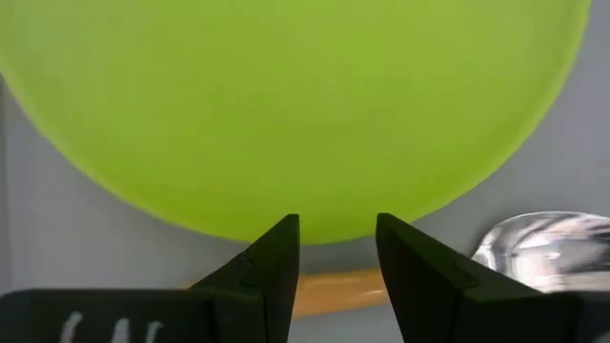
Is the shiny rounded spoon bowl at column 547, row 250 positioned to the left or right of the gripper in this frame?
right
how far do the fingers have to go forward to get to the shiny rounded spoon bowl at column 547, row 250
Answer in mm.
about 19 millimeters
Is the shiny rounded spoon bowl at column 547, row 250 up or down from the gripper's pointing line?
down
